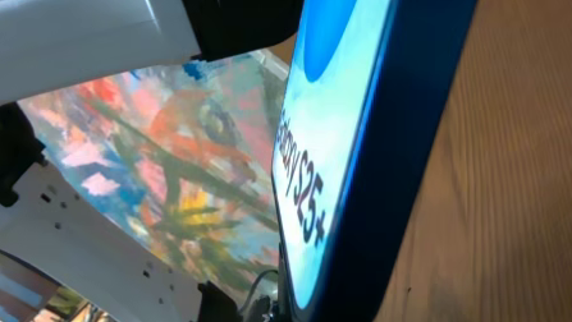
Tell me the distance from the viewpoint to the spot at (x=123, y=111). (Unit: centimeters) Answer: That's 100.5 cm.
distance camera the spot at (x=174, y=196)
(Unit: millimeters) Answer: Around 1196 mm.
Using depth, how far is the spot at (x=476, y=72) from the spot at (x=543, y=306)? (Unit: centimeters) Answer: About 31.7 cm apart.
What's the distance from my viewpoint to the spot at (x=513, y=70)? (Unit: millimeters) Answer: Its depth is about 469 mm.
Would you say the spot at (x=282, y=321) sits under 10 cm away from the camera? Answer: Yes
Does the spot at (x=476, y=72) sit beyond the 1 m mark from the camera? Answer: No
